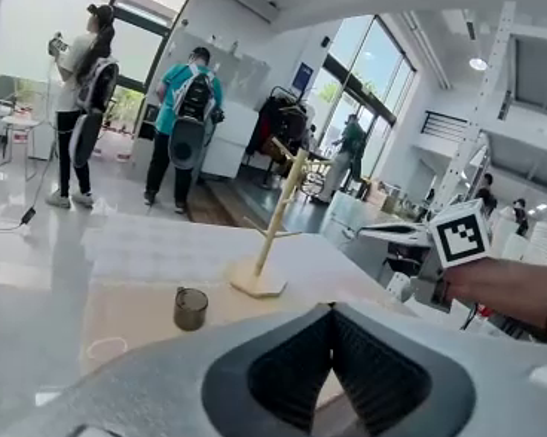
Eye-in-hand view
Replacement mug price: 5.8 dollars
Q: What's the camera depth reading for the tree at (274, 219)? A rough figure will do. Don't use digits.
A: fifty-three centimetres
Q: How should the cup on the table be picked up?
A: Gently, without squeezing hard
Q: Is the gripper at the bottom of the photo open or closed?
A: The gripper looks closed, with its fingertips meeting.
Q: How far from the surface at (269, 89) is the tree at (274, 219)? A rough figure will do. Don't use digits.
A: three hundred forty-seven centimetres
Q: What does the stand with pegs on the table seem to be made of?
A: It seems to be made of light-coloured wood.
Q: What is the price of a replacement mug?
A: A replacement mug costs 5.8 dollars.
